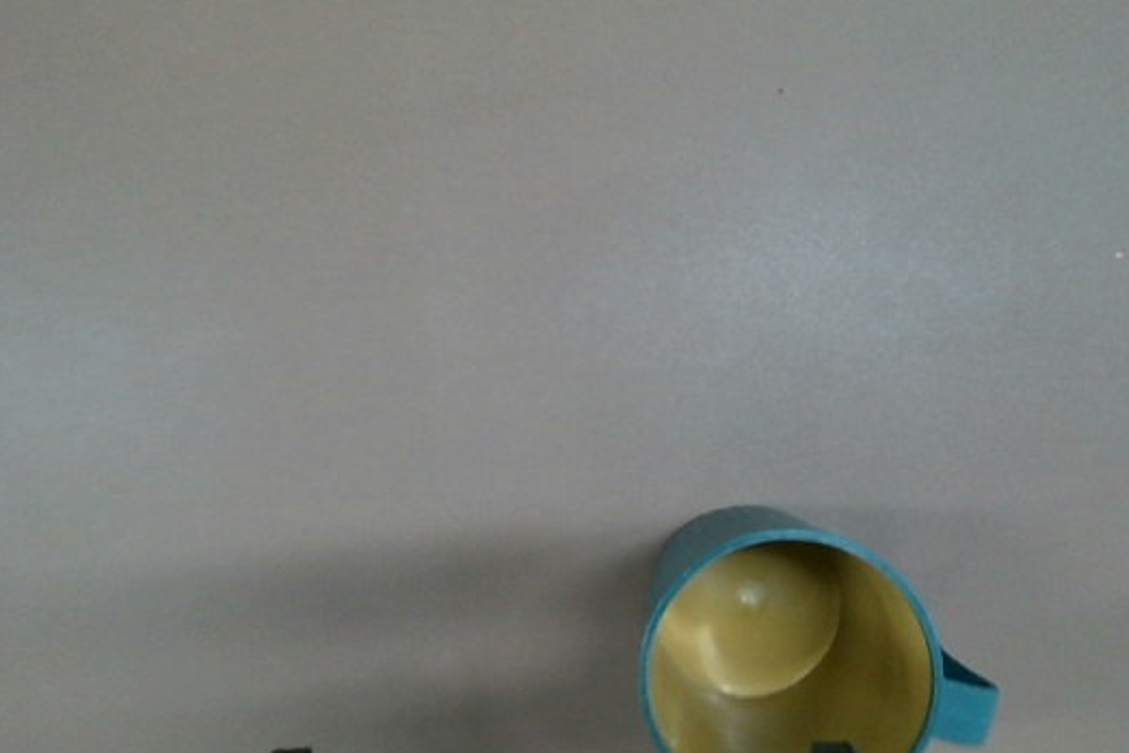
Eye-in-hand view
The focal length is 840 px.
Seen from the reverse side of a transparent slide of this photo, which side of the cup is the handle on: left or right? Answer in JSON.
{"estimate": "left"}
To get rid of the cup with a single half-width crop, which side should I cut away, right or left? Answer in JSON.
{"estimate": "right"}
Measuring x from the photo's centre, increasing to the right, is the handle's horizontal error negative or positive? Answer in JSON.
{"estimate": "positive"}
